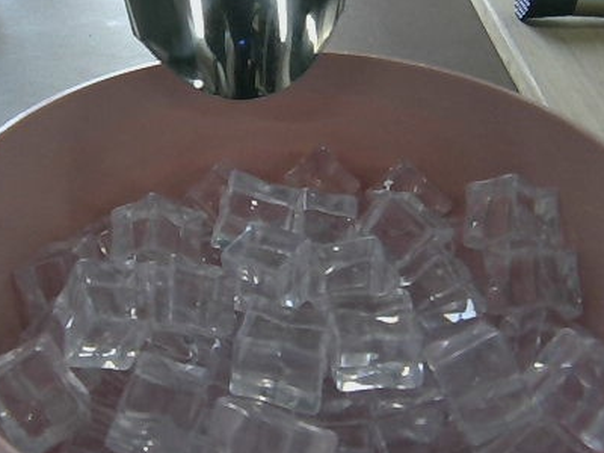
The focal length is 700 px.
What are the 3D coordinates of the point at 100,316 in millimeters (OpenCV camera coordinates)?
(-61, 27, 211)

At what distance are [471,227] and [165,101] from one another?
12.9cm

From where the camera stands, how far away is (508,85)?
471mm

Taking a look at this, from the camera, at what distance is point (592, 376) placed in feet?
0.649

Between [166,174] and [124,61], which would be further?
[124,61]

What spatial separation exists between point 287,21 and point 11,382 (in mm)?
147

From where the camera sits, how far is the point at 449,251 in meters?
0.253

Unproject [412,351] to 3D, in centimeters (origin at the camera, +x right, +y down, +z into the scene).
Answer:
(3.3, 3.7, 21.5)

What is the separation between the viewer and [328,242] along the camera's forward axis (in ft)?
0.834

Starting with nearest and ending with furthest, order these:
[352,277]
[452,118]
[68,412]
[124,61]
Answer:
1. [68,412]
2. [352,277]
3. [452,118]
4. [124,61]

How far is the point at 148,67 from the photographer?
0.901 ft

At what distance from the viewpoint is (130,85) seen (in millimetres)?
271

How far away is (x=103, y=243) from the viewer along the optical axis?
0.801 feet

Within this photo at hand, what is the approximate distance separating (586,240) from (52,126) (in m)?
0.188

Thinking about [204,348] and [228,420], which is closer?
[228,420]

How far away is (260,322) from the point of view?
0.708 ft

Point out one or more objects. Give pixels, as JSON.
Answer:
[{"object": "ice", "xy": [290, 355]}]
